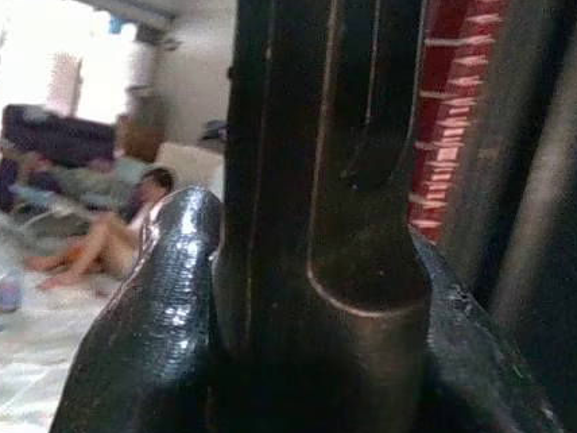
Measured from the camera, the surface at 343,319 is 5.6 centimeters away.
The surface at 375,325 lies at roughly 5.6 centimeters from the camera.
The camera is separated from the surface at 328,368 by 5.7 centimeters.
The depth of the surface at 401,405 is 5.7 centimeters.
